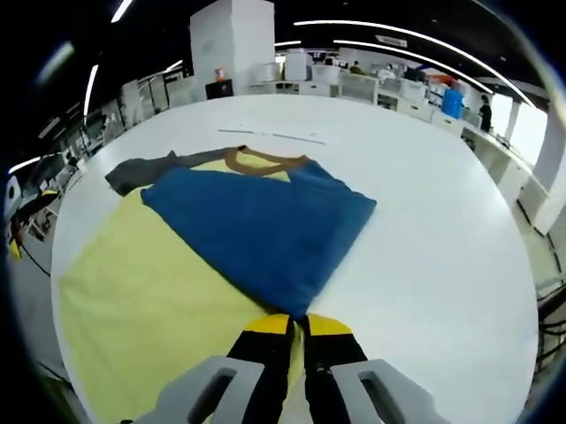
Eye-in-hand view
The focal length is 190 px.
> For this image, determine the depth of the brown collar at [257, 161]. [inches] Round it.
In camera coordinates, the brown collar at [257, 161] has a depth of 10 in.
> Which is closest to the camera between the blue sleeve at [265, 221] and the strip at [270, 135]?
Measured from the camera, the closer of the blue sleeve at [265, 221] and the strip at [270, 135] is the blue sleeve.
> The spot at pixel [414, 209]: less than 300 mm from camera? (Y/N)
Y
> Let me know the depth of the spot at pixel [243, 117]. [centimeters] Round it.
Relative to the camera, the spot at pixel [243, 117] sits at a depth of 49 cm.
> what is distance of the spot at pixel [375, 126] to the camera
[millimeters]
The spot at pixel [375, 126] sits 413 mm from the camera.
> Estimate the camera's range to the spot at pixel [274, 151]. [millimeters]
The depth of the spot at pixel [274, 151] is 294 mm.
